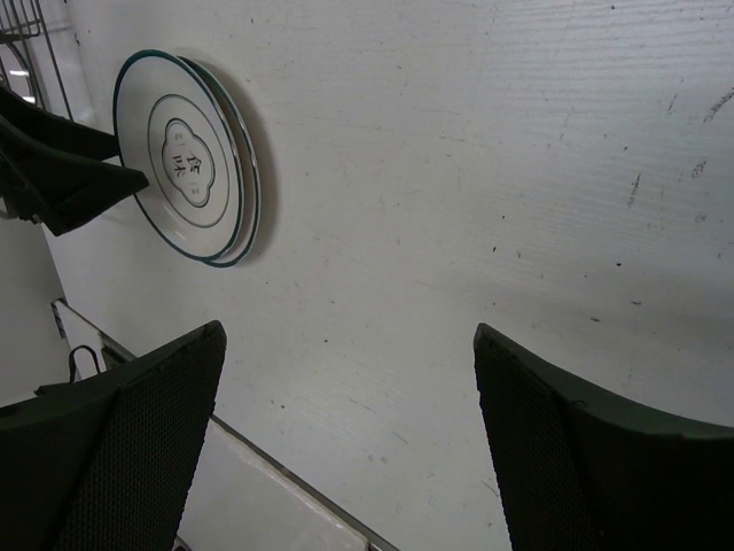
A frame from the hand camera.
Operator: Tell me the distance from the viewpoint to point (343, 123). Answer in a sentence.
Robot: Point (343, 123) is at a depth of 296 mm.
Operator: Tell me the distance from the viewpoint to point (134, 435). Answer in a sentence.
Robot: Point (134, 435) is at a depth of 92 mm.
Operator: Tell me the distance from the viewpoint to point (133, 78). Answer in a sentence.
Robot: Point (133, 78) is at a depth of 392 mm.
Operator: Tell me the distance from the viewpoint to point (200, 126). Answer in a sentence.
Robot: Point (200, 126) is at a depth of 379 mm.
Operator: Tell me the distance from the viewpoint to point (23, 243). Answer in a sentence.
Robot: Point (23, 243) is at a depth of 852 mm.
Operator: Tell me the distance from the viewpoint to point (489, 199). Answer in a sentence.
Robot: Point (489, 199) is at a depth of 250 mm.
